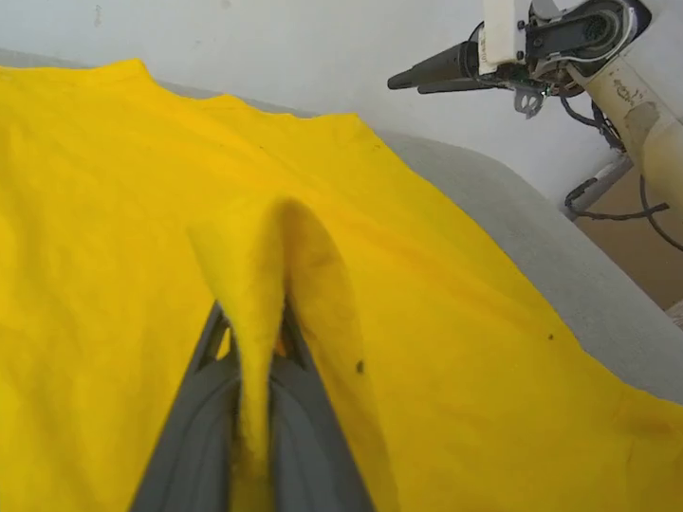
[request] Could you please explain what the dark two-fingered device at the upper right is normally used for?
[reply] It is a robot gripper, normally used for grasping and moving objects.
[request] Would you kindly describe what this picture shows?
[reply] A gripper at the bottom holds a fold of yellow fabric spread over a grey surface, while another robot arm reaches in from the upper right in front of a pale wall.
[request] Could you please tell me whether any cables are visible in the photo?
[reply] Yes, there are dark cables on the right side of the photo.
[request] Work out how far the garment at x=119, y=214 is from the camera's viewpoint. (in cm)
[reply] 21.6 cm
